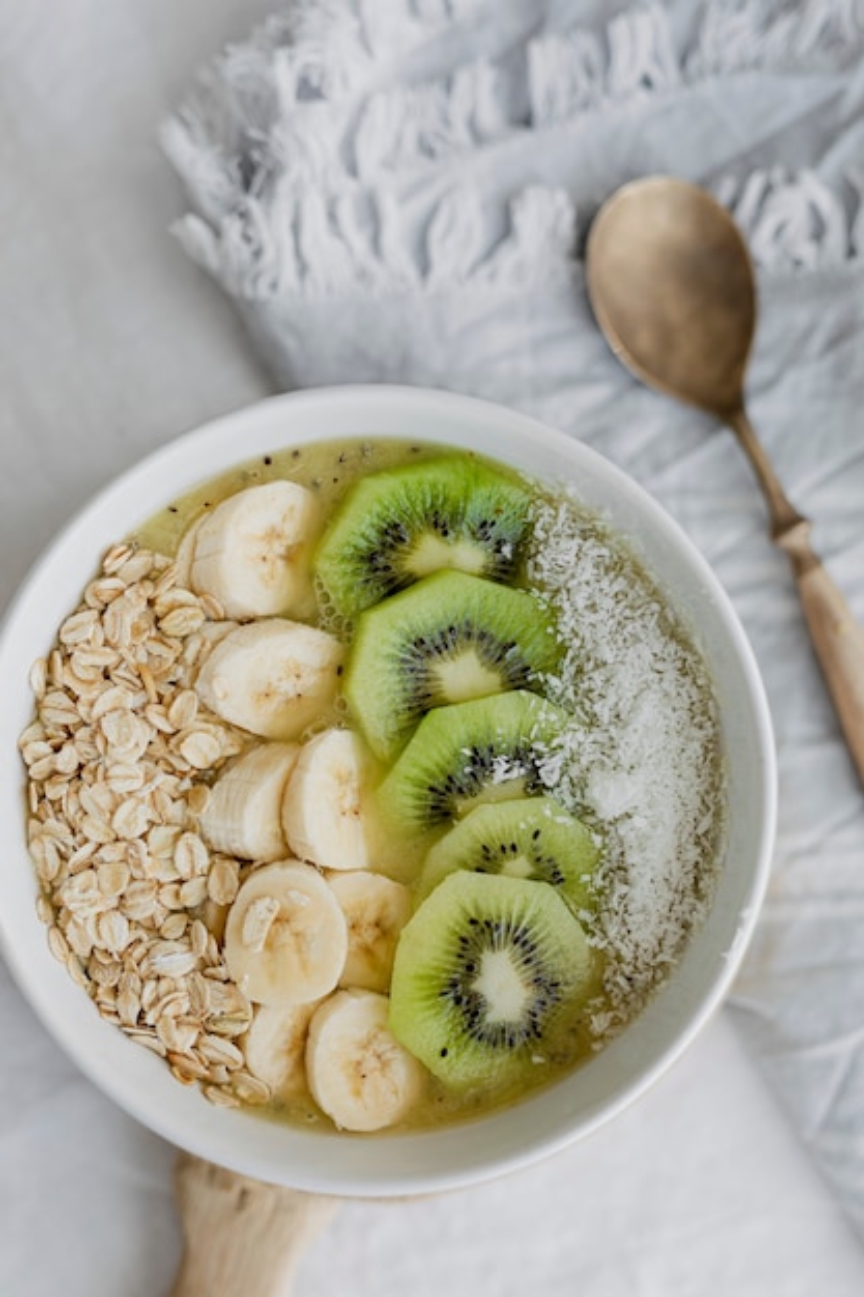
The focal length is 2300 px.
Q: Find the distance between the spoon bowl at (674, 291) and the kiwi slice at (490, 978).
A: 17.0 cm
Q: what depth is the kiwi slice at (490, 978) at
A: 48.2 cm
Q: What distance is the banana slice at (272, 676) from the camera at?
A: 48.2 cm
